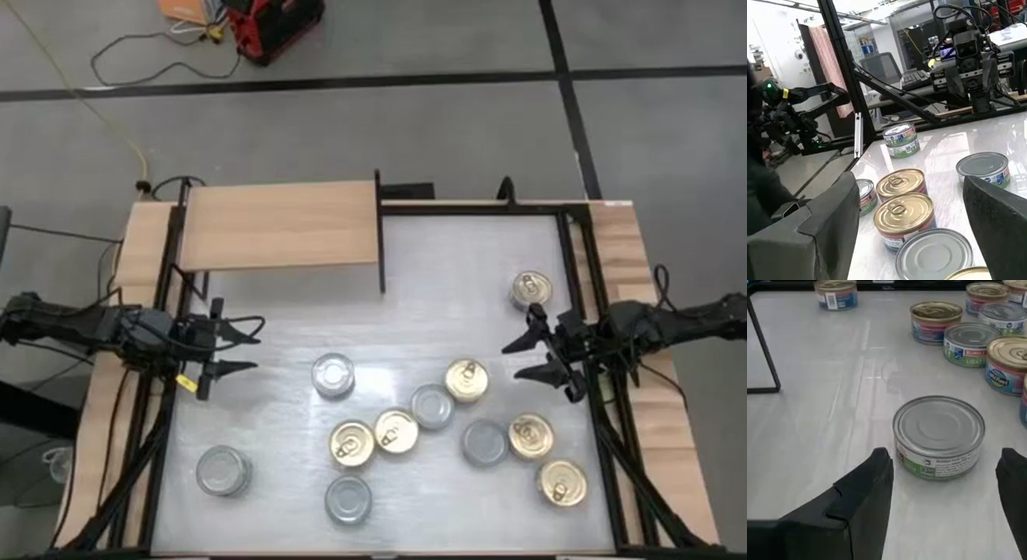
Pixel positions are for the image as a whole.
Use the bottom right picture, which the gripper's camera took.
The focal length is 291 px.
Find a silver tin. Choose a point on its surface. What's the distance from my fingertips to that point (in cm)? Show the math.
Where the fingertips would meet: at (944, 464), depth ≈ 11.0 cm
Silver tin: at (940, 437), depth ≈ 29.5 cm
Ahead = object depth - fingertip depth = 29.5 - 11.0 = 18.5 cm
Right of the fingertips ≈ 1.4 cm
Down from the fingertips ≈ 0.5 cm
Distance = √(ahead² + right² + down²) = √(18.5² + 1.4² + 0.5²) = 18.6 cm
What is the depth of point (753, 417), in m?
0.409
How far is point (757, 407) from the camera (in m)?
0.425
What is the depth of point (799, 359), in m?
0.538
